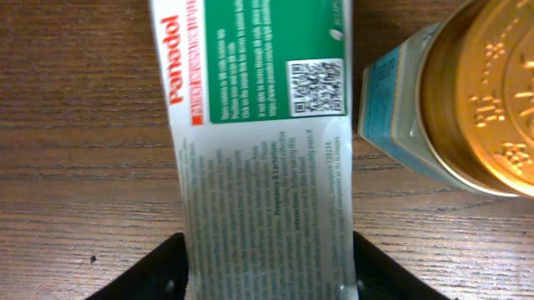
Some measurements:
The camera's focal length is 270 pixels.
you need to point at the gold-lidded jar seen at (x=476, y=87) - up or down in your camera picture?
up

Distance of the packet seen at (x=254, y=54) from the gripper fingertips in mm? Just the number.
65

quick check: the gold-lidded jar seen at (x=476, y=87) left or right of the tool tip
right

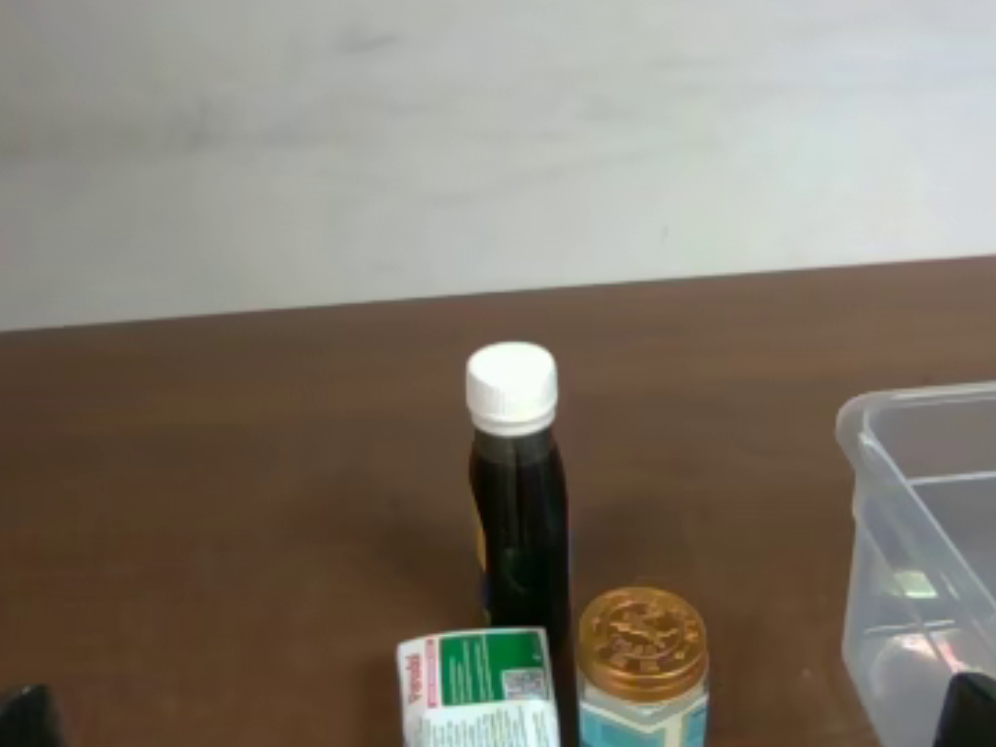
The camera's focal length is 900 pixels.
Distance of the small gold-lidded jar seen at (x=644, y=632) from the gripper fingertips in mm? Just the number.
184

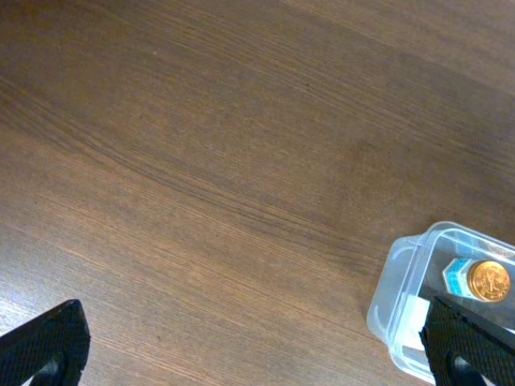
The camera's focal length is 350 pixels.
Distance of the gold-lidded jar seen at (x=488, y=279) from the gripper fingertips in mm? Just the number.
336

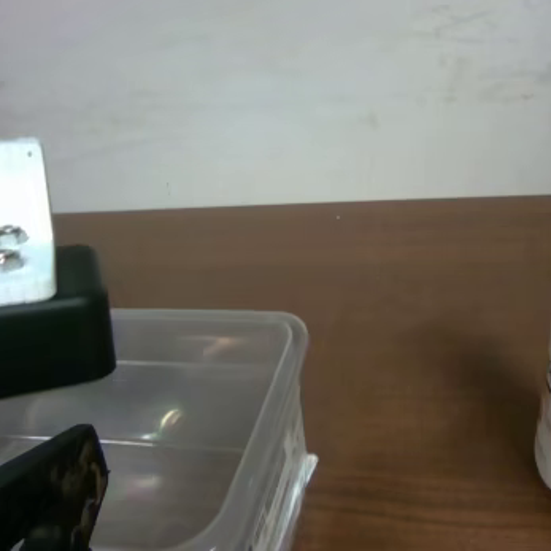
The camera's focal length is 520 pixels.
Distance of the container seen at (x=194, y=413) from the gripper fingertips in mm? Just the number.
247

